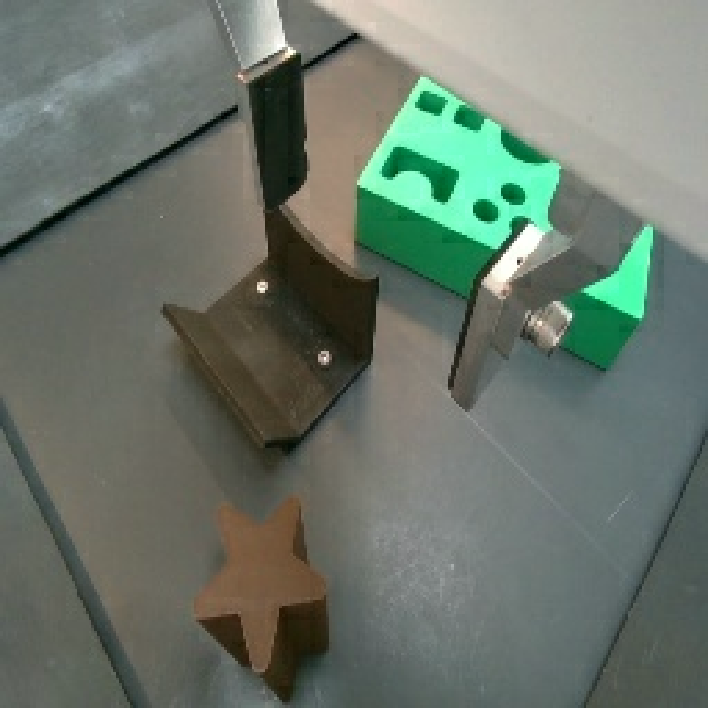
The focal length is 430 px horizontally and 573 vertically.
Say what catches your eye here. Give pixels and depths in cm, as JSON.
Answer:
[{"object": "dark grey floor", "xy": [112, 416], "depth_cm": 31.9}]

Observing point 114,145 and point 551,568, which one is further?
point 114,145

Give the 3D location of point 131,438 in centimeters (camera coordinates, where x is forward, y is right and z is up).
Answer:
(31.1, -15.6, -4.6)

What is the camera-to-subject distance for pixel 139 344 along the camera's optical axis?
0.35 m

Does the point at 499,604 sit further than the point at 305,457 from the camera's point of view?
No

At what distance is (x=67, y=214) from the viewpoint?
41.4 cm

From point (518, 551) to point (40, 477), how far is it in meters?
0.33

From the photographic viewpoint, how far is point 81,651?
234 mm

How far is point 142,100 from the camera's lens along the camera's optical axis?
0.44 metres

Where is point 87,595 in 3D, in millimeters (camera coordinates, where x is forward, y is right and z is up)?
(264, -160, -112)

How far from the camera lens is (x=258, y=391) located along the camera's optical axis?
1.041ft

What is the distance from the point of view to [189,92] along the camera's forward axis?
46.3 cm

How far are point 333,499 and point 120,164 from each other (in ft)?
1.10

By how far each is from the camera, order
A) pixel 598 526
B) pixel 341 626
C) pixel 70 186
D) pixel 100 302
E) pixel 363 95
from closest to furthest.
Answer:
pixel 341 626 → pixel 598 526 → pixel 100 302 → pixel 70 186 → pixel 363 95

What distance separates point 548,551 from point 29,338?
41.1cm

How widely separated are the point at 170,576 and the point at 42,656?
0.07 m

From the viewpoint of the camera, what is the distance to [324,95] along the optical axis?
0.51 metres

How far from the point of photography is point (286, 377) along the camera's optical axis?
1.077ft
